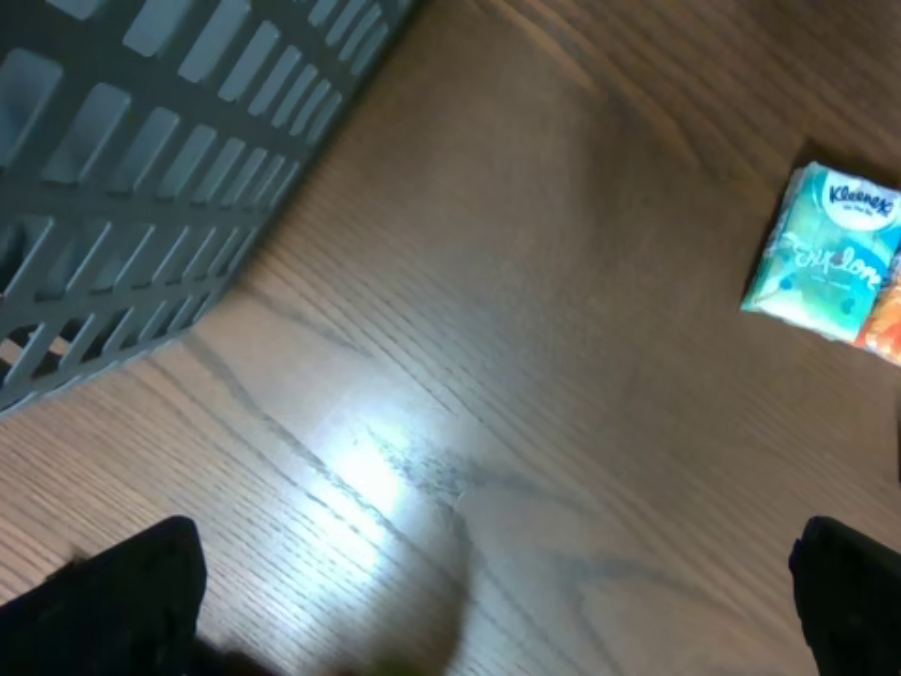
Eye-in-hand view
Jaw opening for the teal packet located at (845, 216), in cm? Round it. Digits only. Answer: 5
What is the distance between the camera and the teal packet located at (845, 216), in cm? Round it. Digits only. Answer: 28
